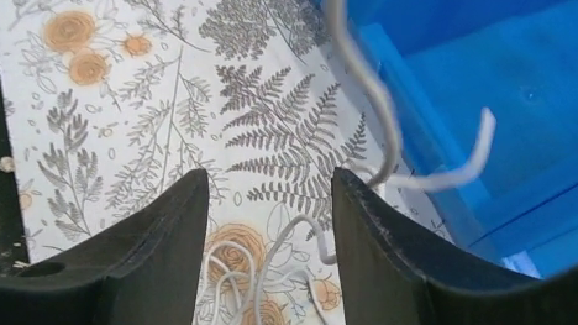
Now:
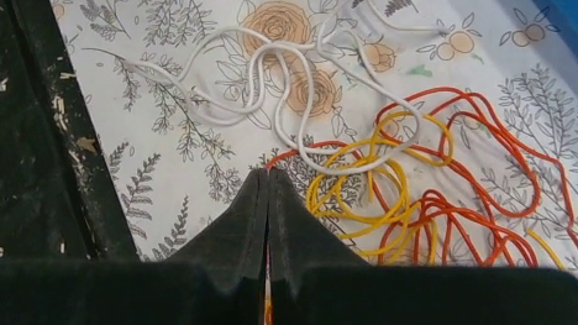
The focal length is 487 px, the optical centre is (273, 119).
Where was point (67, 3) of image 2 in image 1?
[35, 193]
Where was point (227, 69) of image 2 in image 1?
hidden
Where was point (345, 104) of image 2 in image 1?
out of view
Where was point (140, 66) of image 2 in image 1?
hidden
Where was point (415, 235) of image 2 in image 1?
out of view
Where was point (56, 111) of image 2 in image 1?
hidden
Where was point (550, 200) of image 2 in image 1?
out of view
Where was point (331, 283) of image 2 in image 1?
on the gripper
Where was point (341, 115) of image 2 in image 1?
out of view
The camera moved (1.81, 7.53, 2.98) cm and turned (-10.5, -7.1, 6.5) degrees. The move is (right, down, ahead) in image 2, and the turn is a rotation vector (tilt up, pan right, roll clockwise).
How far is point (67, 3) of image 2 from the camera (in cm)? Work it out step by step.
Same point in image 1: (35, 193)
Lens distortion: small
With the camera's turn undone = (35, 193) rotated by (10.5, 7.1, -6.5) degrees = (113, 123)
Disparity in y = 123 - 3 = 120 px
Pixels from centre = 123 - 119 = 4 px
Depth = (focal length * move down - pixels from centre * move ahead) / disparity = (487 * 7.53 - 4 * 2.98) / 120 = (3667.11 - 11.92) / 120 = 3655.19 / 120 = 30.5 cm
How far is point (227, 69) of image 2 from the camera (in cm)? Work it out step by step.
Same point in image 1: hidden, so can't triangulate
Depth ≈ 26.6 cm
